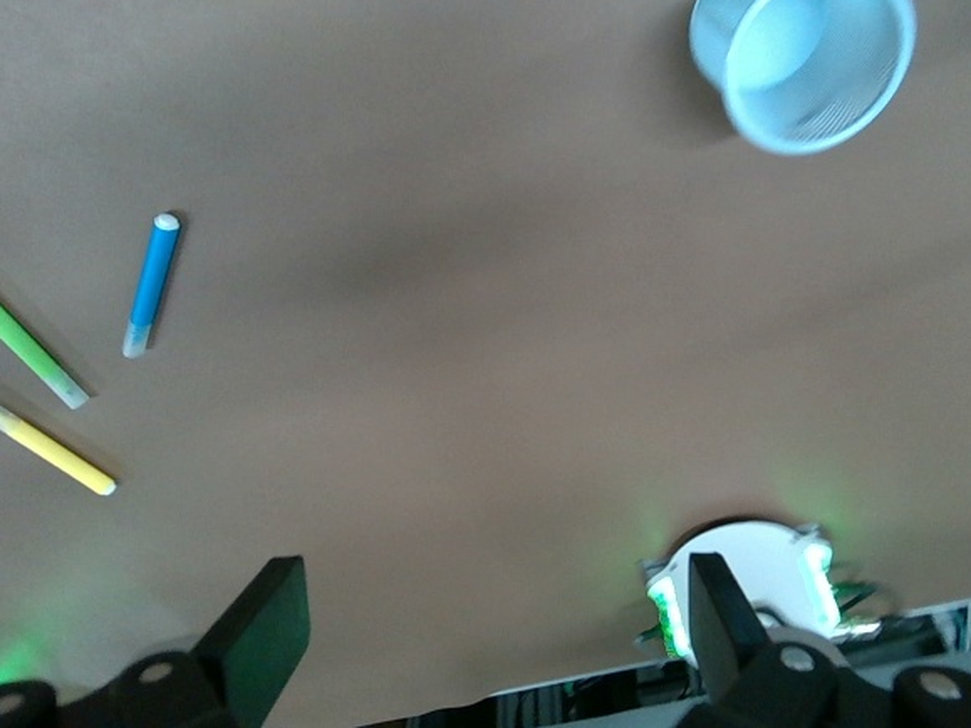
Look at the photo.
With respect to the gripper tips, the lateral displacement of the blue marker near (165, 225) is 246 millimetres left.
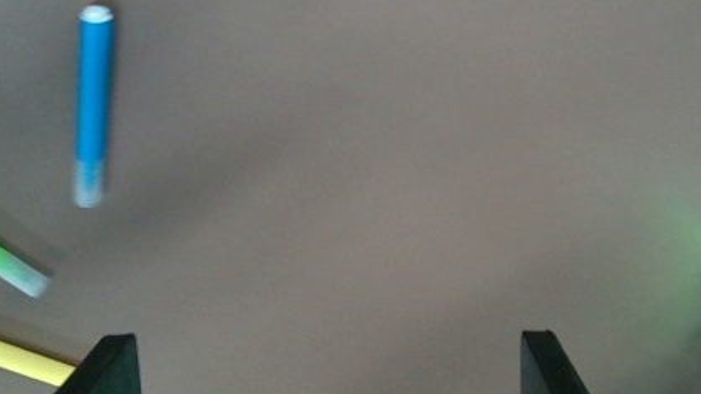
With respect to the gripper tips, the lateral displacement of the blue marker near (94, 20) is 140 millimetres left.
